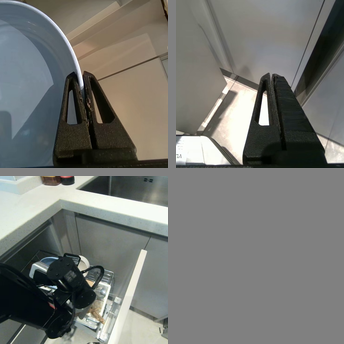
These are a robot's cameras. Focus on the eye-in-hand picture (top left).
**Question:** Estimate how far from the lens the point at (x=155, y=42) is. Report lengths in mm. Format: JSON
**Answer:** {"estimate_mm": 290}

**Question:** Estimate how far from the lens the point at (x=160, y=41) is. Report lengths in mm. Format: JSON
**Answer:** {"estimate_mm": 285}

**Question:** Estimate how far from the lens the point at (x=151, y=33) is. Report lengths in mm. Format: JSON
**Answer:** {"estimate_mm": 294}

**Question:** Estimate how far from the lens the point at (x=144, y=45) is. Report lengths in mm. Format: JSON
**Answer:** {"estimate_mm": 299}

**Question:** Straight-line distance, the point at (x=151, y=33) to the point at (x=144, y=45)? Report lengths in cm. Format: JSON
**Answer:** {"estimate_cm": 2.5}

